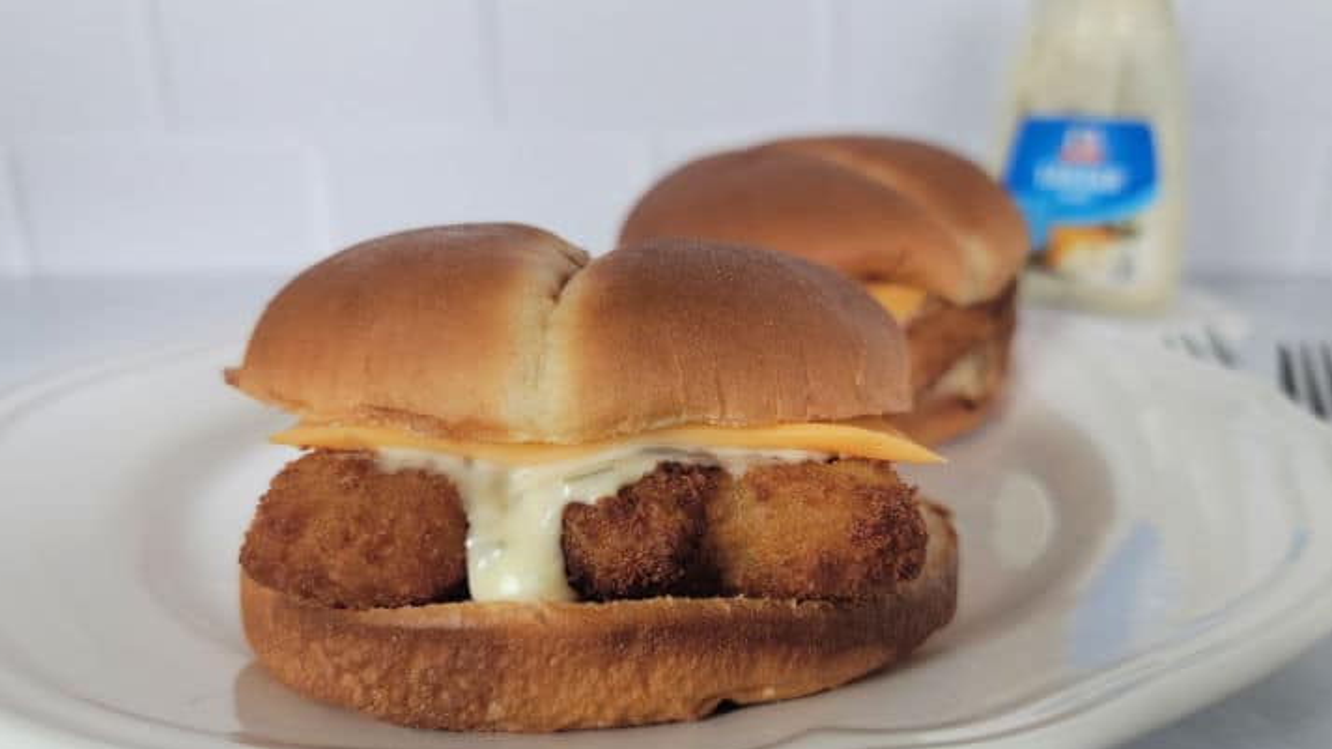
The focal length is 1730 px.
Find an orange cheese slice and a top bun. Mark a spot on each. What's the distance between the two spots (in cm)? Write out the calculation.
Orange cheese slice: at (671, 436), depth ≈ 26.0 cm
Top bun: at (568, 337), depth ≈ 25.5 cm
Gap across the image ≈ 2.1 cm
Depth gap = 26.0 - 25.5 = 0.5 cm
Total distance = √(gap across the image² + depth gap²) = √(2.1² + 0.5²) = 2.2 cm
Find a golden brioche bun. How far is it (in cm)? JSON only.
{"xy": [589, 650], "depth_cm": 24.6}
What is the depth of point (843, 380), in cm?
26.4
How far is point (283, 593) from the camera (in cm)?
25.5
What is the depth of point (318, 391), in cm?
25.8
